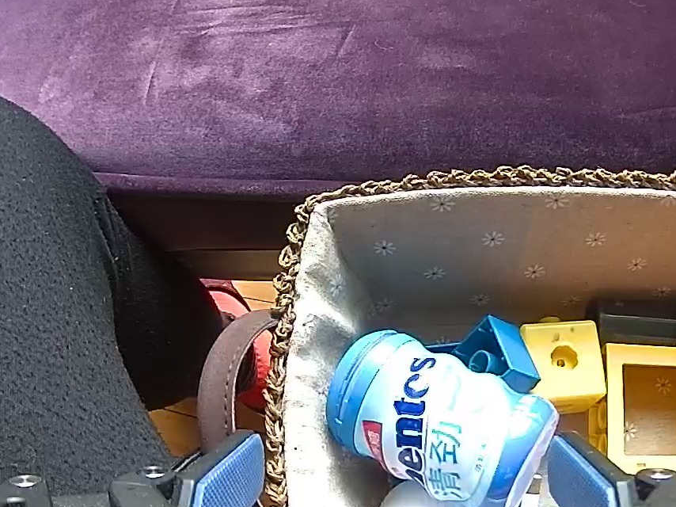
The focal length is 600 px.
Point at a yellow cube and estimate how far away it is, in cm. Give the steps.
Pixel: (565, 350)
Edges: (556, 321), (576, 412)
Size in the image = √((576 - 556)² + (412 - 321)²) = 93 px
Physical size ≈ 4.2 cm
Distance = focal length × physical size / size in the image = 600 × 4.2 / 93 = 27.1 cm
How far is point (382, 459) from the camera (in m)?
0.207
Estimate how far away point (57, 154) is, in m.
0.174
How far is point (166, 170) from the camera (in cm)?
24.9
